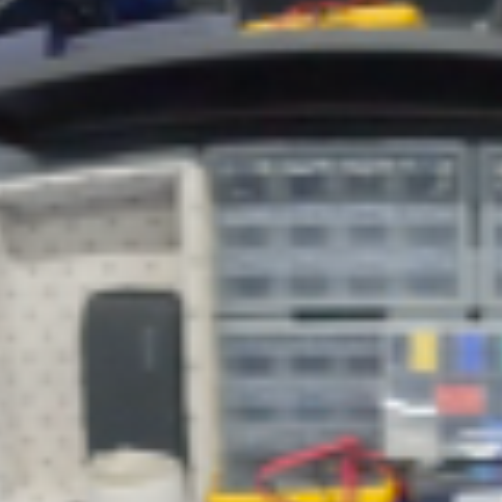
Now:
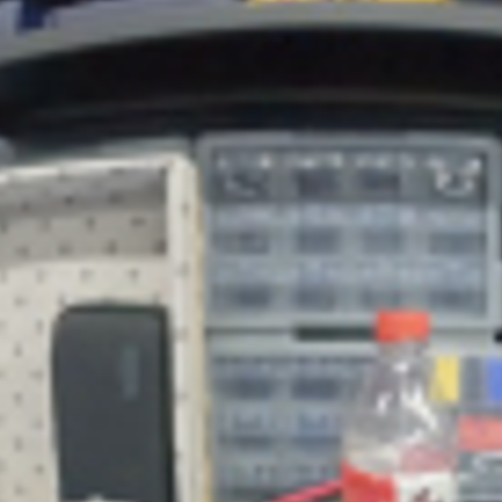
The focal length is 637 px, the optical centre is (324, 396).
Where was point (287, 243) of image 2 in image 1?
[284, 238]
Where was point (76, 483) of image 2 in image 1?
[104, 438]
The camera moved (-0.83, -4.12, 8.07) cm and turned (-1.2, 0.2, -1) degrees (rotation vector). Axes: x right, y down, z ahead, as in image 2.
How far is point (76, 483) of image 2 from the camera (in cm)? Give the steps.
Same point in image 1: (104, 438)
Lens distortion: too large to triangulate
Depth ≈ 51.6 cm
